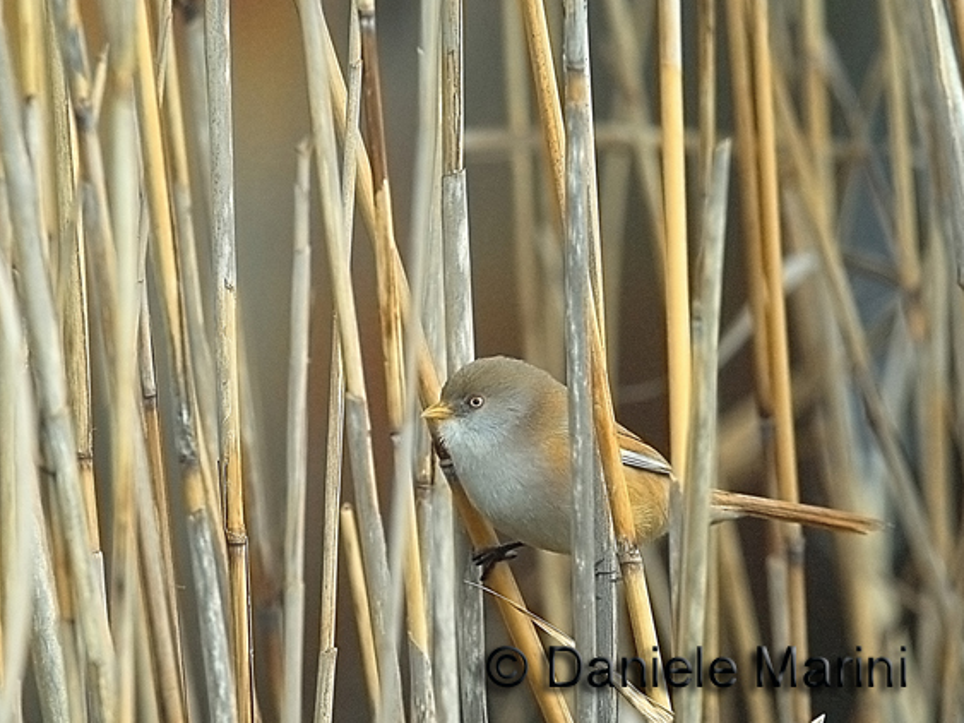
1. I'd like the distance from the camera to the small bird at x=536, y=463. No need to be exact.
642 mm.
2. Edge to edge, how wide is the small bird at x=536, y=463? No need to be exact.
49 mm.
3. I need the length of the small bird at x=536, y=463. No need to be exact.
145 mm.
